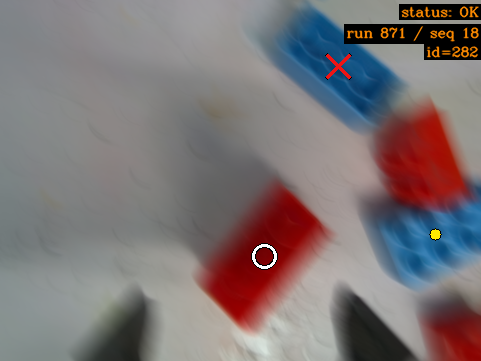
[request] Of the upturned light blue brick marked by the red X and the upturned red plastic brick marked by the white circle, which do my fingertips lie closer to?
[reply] The upturned red plastic brick
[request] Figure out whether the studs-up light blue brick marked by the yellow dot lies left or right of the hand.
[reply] Right
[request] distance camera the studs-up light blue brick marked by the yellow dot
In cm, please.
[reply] 14.0 cm
